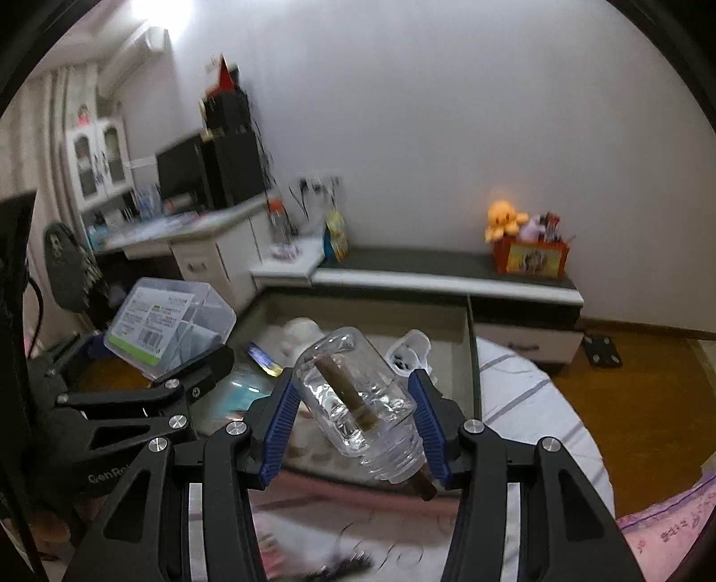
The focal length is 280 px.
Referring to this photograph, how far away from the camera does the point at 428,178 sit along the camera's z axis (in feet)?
3.566

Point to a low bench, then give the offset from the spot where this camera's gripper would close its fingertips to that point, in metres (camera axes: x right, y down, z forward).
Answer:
(448, 273), offset (0.384, -0.169, 0.930)

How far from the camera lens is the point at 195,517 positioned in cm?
15.4

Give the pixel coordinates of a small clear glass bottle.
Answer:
[358, 394]

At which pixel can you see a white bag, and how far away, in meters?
(407, 349), 0.246 meters

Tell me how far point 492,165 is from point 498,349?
1028mm

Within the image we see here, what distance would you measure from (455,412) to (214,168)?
126.4 centimetres

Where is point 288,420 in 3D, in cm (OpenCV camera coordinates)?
(-2.4, 4.2, 9.5)

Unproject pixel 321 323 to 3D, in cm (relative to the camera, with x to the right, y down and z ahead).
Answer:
(-4.1, 2.2, 36.3)

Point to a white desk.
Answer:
(188,237)

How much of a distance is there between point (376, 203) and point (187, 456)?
128.3 centimetres

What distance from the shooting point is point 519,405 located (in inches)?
8.77

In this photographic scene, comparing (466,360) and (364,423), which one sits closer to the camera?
(364,423)

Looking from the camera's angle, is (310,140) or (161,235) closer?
(161,235)

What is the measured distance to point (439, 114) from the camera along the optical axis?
90.9 centimetres

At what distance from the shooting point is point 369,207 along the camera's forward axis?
1.242 metres

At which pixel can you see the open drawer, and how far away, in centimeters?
(358, 314), 34.9 centimeters

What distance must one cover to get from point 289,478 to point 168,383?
0.395ft

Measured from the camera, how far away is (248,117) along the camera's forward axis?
1.024 metres

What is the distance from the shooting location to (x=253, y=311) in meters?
0.344

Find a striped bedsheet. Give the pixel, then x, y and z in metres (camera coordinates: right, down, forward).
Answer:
(528, 403), at (0.175, 0.096, 0.222)

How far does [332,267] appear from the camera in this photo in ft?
3.957

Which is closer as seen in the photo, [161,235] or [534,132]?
[534,132]
